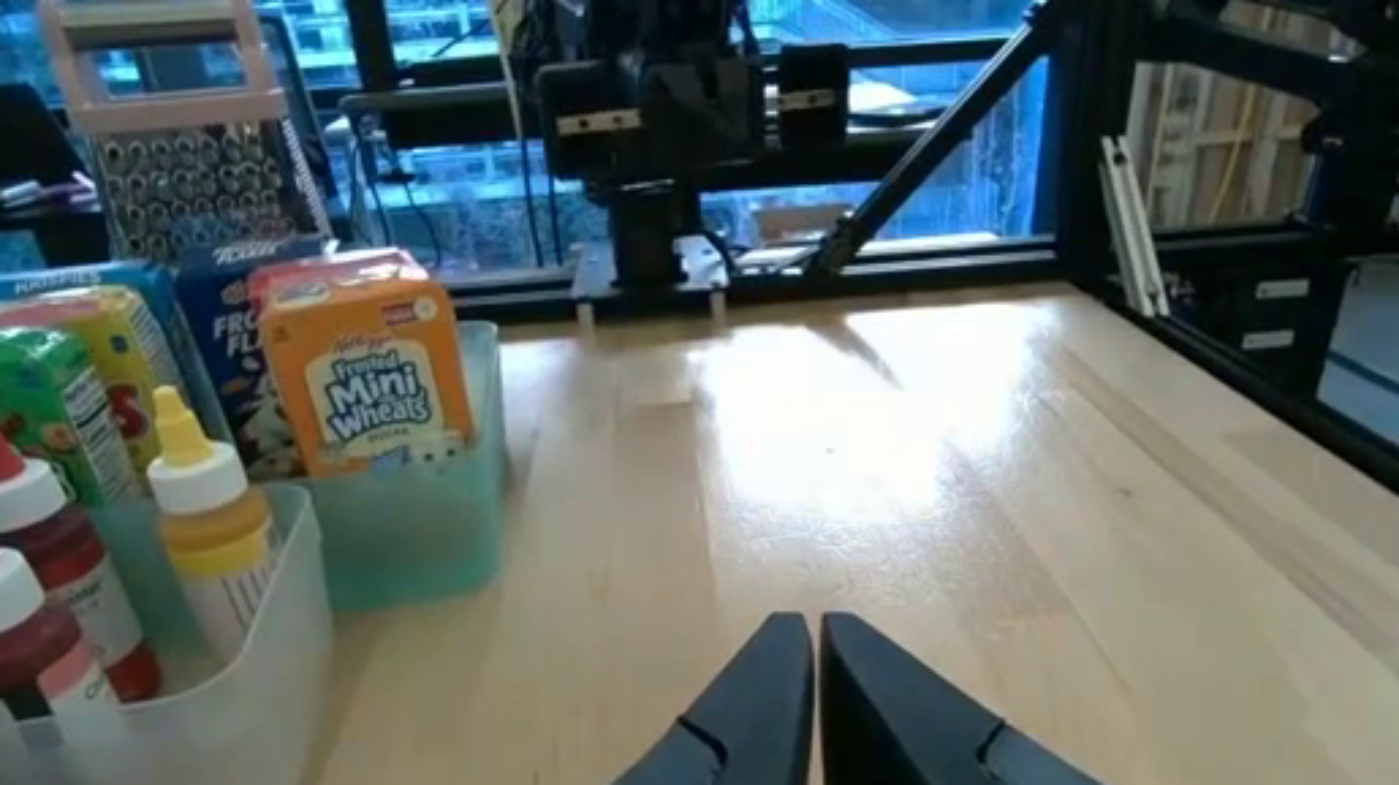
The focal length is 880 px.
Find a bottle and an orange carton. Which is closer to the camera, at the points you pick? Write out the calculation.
Bottle: pixel (20, 514), depth ≈ 28.6 cm
Orange carton: pixel (357, 330), depth ≈ 36.3 cm
Comparison: 28.6 < 36.3
Closer to the camera: bottle
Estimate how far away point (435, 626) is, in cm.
37.0
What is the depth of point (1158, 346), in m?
0.606
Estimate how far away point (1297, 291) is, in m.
0.757
